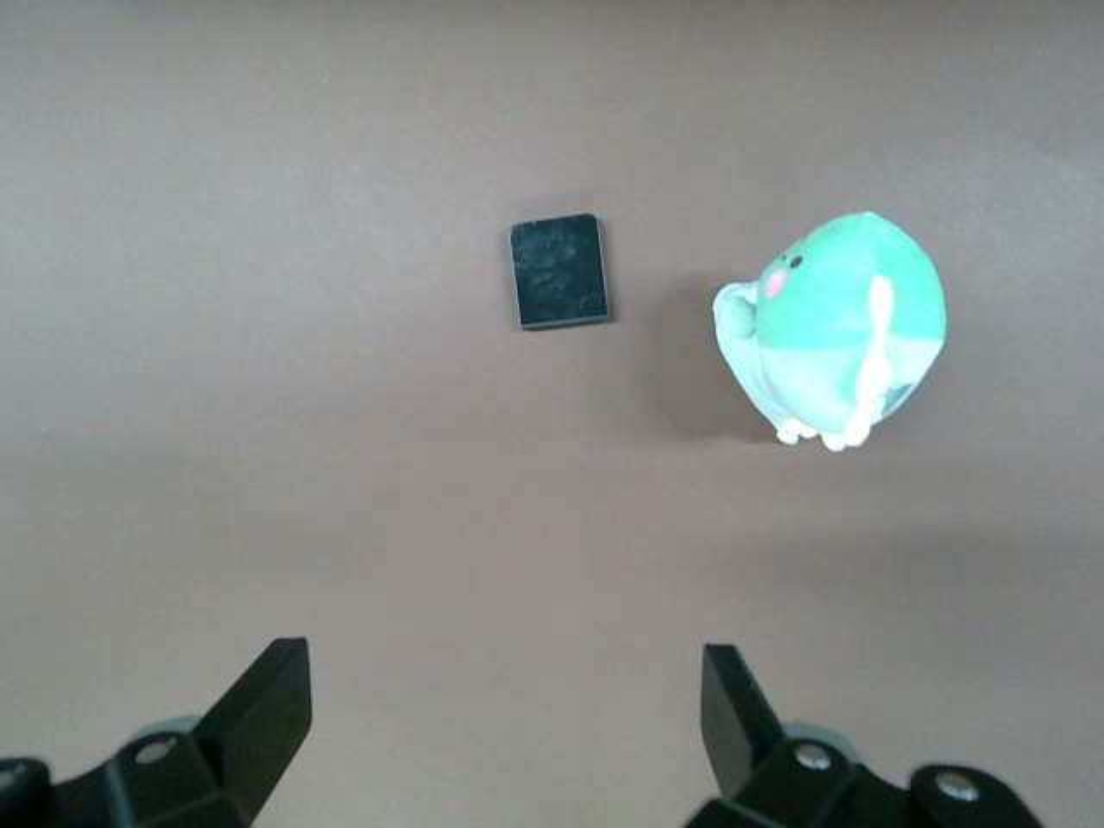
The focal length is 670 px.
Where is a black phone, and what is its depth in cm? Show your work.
Location: (558, 250)
Opposite edges: (553, 220), (566, 324)
Size in the image = sqrt((566 - 553)^2 + (324 - 220)^2) = 105 px
True size ≈ 8.4 cm
Depth = focal length * true size / size in the image = 670 * 8.4 / 105 = 53.6 cm
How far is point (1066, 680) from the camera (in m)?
0.54
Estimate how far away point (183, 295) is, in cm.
57.9
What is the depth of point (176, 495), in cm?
60.5
